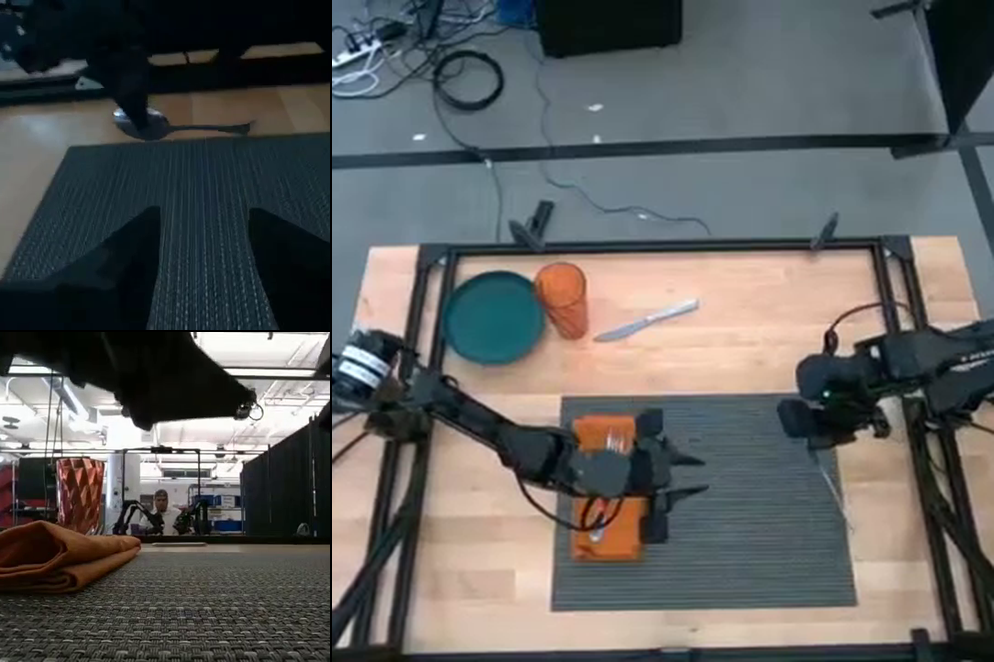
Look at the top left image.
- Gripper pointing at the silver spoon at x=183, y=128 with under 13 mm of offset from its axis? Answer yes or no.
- no
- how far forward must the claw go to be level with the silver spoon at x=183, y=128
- 302 mm
